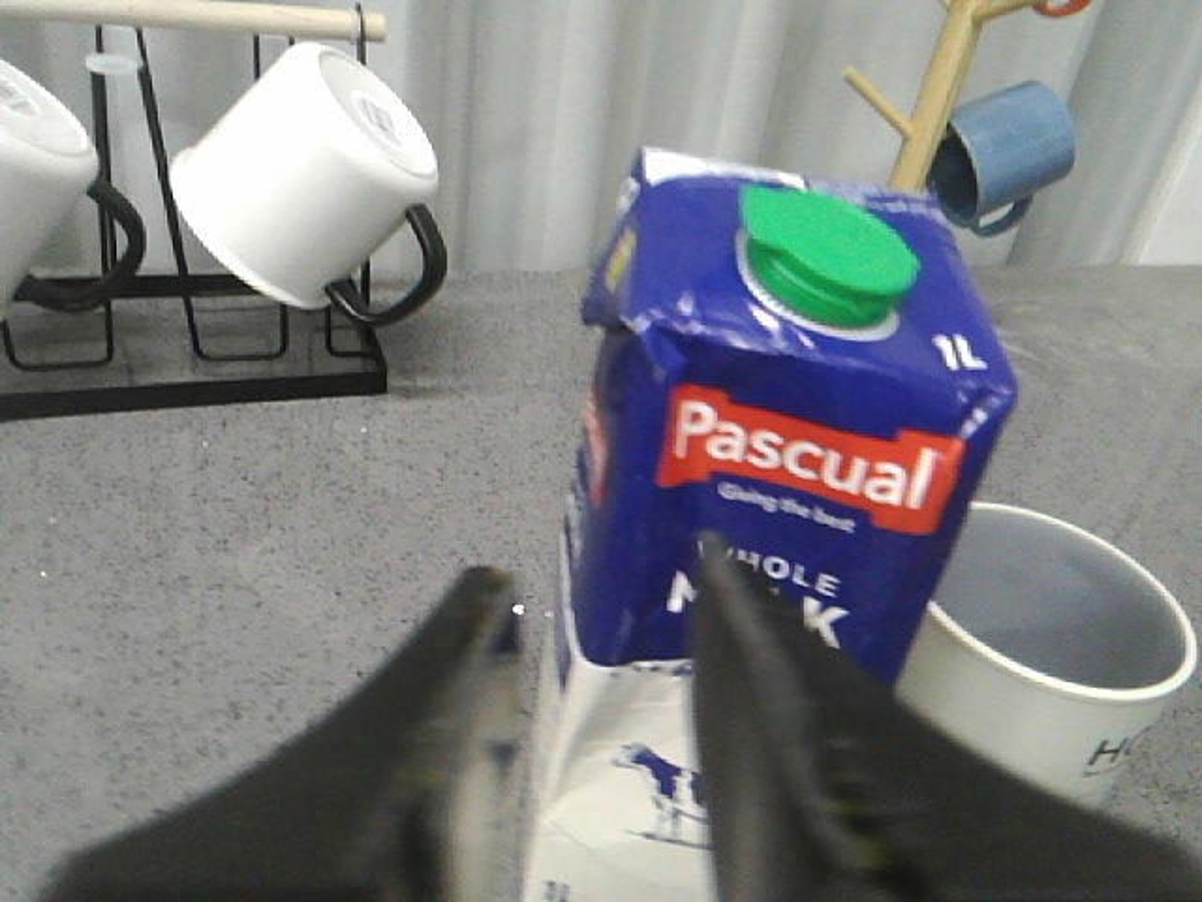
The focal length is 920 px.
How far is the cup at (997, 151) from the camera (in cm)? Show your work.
Physical size ≈ 7.3 cm
Edge pixels: (956, 110), (1037, 191)
Apparent size = √((1037 - 956)² + (191 - 110)²) = 115 px
Distance from the camera = focal length × physical size / apparent size = 920 × 7.3 / 115 = 58.4 cm
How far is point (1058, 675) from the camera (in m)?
0.29
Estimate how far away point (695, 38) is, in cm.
63.4
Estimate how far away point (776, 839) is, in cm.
8.0
